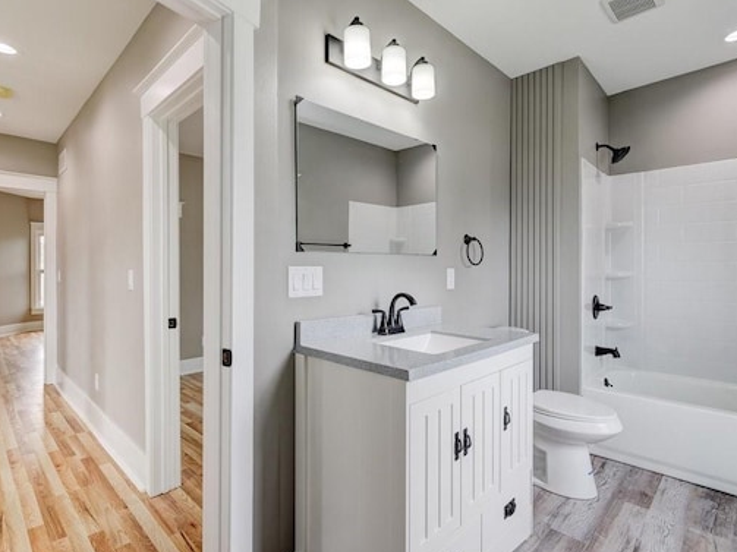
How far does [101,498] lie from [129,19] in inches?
100

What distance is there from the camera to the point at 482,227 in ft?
8.80

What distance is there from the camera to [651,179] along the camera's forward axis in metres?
3.14

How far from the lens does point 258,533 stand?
1.50 meters

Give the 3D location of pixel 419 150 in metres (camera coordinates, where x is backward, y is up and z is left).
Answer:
(-2.17, 0.66, -0.27)

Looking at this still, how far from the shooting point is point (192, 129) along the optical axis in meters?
3.79

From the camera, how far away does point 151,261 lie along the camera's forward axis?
2142 mm

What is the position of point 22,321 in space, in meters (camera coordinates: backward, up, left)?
(-7.27, -0.79, 5.98)

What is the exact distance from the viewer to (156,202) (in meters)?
2.15

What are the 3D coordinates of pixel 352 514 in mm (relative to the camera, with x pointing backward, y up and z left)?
(-1396, -800, 53)

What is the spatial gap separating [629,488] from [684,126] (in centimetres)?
250

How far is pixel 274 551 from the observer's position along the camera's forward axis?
1547 mm

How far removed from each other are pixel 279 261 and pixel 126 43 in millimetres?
1980

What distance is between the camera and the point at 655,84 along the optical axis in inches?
121

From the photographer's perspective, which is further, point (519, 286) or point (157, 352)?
point (519, 286)

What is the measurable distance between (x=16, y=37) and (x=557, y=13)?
306 cm

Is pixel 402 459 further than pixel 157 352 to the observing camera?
No

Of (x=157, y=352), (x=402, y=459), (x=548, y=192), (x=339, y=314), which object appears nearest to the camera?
(x=402, y=459)

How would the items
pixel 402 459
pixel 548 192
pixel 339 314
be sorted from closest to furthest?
pixel 402 459 → pixel 339 314 → pixel 548 192

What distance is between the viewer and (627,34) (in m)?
2.44

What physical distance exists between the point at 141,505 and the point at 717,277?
384 centimetres

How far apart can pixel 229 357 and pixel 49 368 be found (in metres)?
3.96

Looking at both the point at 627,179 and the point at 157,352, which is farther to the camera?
the point at 627,179
